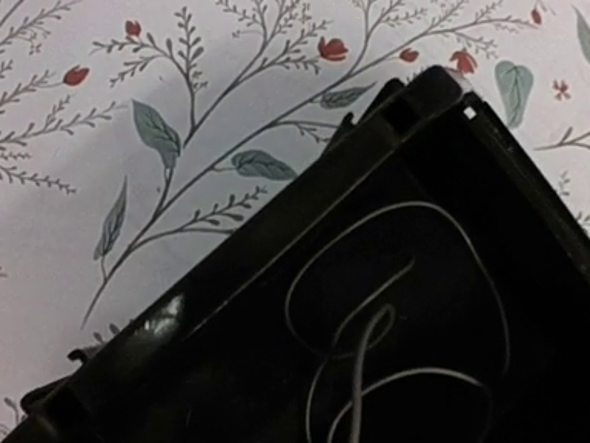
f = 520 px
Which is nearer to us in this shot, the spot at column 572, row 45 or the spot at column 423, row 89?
spot at column 423, row 89
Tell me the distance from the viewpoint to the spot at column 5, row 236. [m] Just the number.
0.165
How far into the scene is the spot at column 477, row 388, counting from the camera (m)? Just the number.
0.177
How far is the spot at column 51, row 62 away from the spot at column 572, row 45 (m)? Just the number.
0.226
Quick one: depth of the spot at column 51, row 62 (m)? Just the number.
0.178
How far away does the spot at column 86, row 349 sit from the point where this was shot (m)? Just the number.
0.163
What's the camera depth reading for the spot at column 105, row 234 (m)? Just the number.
0.171
